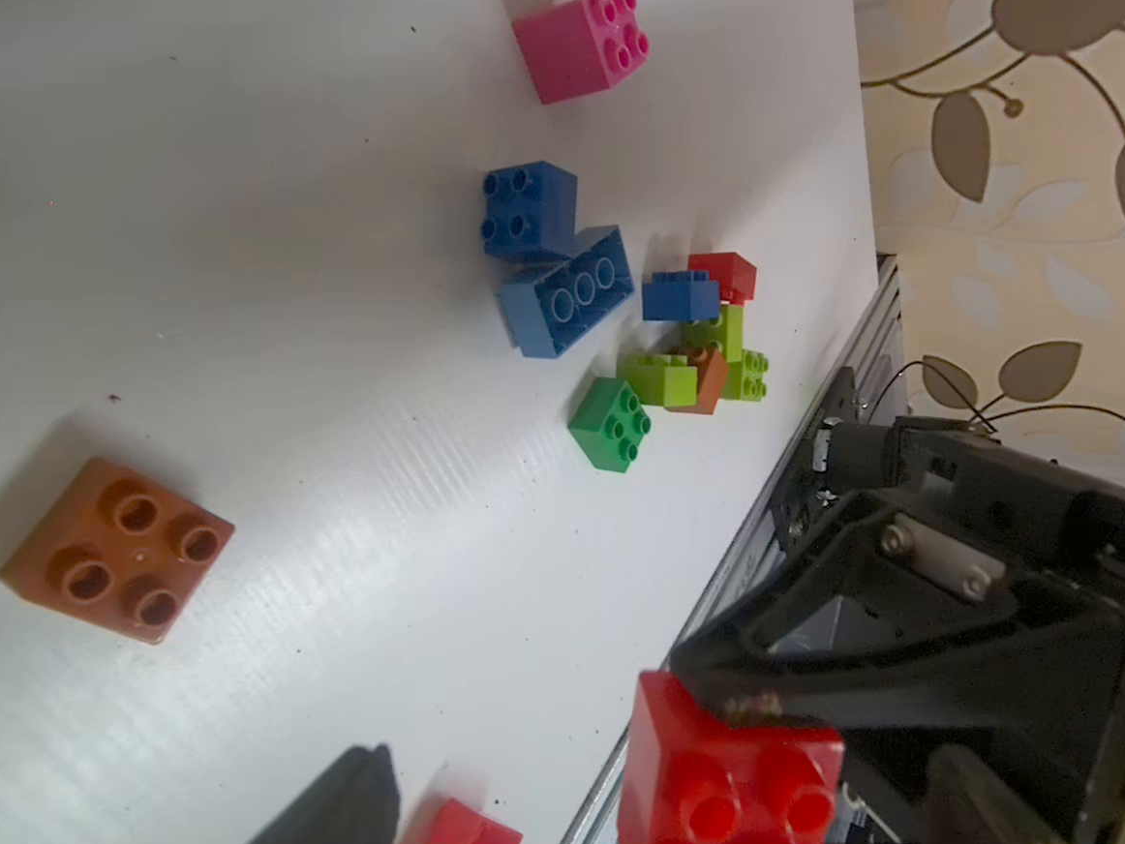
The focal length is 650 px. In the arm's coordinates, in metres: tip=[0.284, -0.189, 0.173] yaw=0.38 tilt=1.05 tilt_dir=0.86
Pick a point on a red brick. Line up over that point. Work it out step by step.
Red brick: at (730, 821)
Going straight down, the gripper lands at: (185, 588)
Offset right in the image ≈ 0.019 m
Offset up in the image ≈ -0.015 m
Image right, in the arm's axes = (cos(yaw), sin(yaw)) = (cos(0.38), sin(0.38)) = (0.929, 0.371)
Image up, in the arm's axes = (-sin(yaw), cos(yaw)) = (-0.371, 0.929)
Move = offset right · image right + offset up · image up = 0.019 · (0.929, 0.371) + (-0.015) · (-0.371, 0.929) = (0.023, -0.007) m
Target = tip + move = (0.284, -0.189) + (0.023, -0.007) = (0.307, -0.196) m
Distance to move = √(0.023² + (-0.007)²) = 0.024 m
Lined up before the move (within 0.02 m)? 0.024 ≥ 0.02, so no
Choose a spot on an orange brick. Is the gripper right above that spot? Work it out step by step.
Orange brick: at (116, 549)
Going straight down, the gripper lands at: (185, 588)
Offset right in the image ≈ -0.021 m
Offset up in the image ≈ 0.018 m
Image right, in the arm's axes = (cos(yaw), sin(yaw)) = (cos(0.38), sin(0.38)) = (0.929, 0.371)
Image up, in the arm's axes = (-sin(yaw), cos(yaw)) = (-0.371, 0.929)
Move = offset right · image right + offset up · image up = -0.021 · (0.929, 0.371) + 0.018 · (-0.371, 0.929) = (-0.026, 0.009) m
Target = tip + move = (0.284, -0.189) + (-0.026, 0.009) = (0.258, -0.180) m
Distance to move = √((-0.026)² + 0.009²) = 0.028 m
Lined up (within 0.02 m)? 0.028 ≥ 0.02, so no
